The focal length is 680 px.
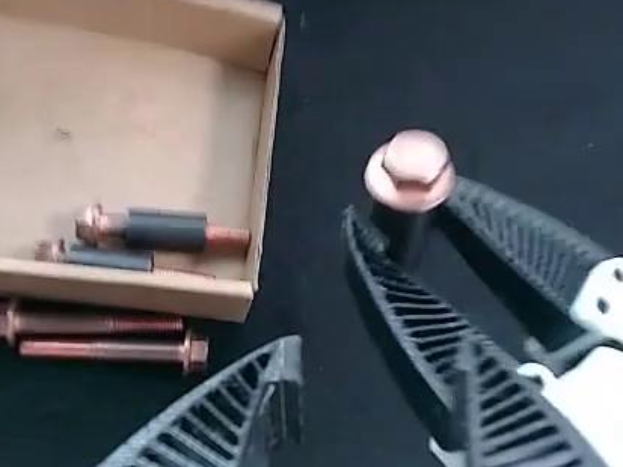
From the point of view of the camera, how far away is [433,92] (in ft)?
1.33

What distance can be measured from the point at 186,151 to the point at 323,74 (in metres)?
0.10

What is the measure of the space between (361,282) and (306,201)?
18.7 centimetres

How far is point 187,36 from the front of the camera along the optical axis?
36.1 cm

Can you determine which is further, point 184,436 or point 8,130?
point 8,130

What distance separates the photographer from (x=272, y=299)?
327mm

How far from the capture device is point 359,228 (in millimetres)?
177

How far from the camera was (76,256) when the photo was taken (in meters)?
0.30

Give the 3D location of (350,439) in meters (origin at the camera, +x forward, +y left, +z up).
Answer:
(0.306, -0.018, -0.093)

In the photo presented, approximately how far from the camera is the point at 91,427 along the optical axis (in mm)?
287

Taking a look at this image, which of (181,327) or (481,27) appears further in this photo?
(481,27)

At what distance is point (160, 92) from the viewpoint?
359 mm

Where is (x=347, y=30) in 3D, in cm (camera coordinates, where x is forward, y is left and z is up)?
(41.0, -2.2, 12.0)

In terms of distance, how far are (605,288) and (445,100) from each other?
0.24 m

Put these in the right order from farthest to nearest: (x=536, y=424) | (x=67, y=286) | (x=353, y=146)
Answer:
(x=353, y=146), (x=67, y=286), (x=536, y=424)

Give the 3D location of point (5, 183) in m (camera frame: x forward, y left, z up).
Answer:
(0.322, 0.138, 0.022)

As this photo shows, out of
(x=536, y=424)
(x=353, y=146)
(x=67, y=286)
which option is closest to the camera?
(x=536, y=424)

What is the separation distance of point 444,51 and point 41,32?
22.4cm

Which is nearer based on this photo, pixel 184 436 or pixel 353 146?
pixel 184 436

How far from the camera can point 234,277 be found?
0.32m

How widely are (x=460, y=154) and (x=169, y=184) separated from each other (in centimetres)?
16.3

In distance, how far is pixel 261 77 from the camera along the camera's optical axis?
1.232 ft

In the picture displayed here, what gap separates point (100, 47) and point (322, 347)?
18.9 centimetres
